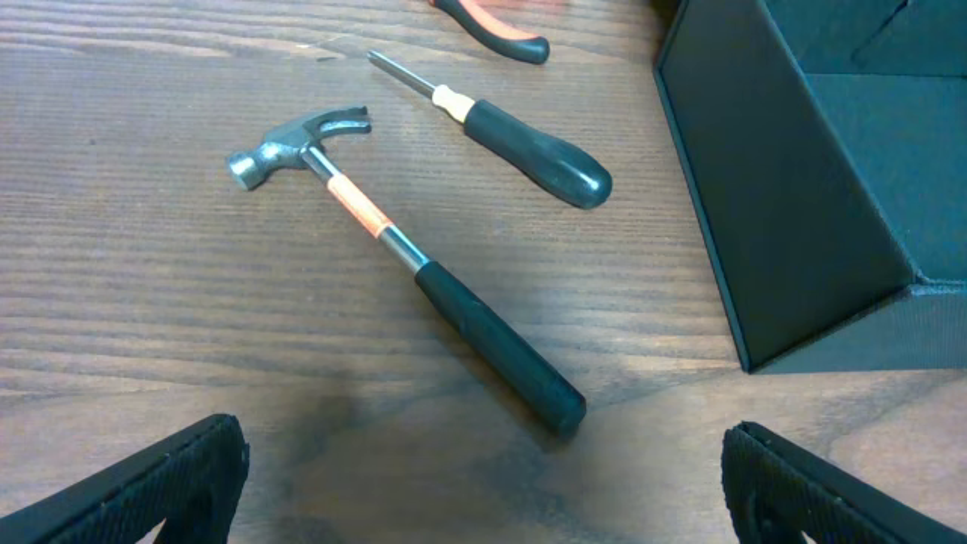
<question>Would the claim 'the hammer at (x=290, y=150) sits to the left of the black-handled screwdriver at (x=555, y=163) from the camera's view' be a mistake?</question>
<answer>no</answer>
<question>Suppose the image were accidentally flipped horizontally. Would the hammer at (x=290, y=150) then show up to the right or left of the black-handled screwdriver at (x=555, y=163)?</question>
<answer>right</answer>
